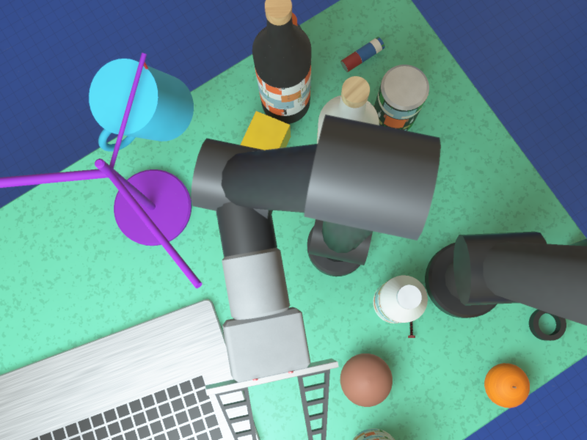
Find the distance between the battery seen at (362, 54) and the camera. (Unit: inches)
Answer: 39.6
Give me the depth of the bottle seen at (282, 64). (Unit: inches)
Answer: 31.8
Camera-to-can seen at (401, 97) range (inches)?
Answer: 34.9
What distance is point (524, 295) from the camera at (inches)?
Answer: 24.1
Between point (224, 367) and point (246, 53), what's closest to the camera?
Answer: point (224, 367)
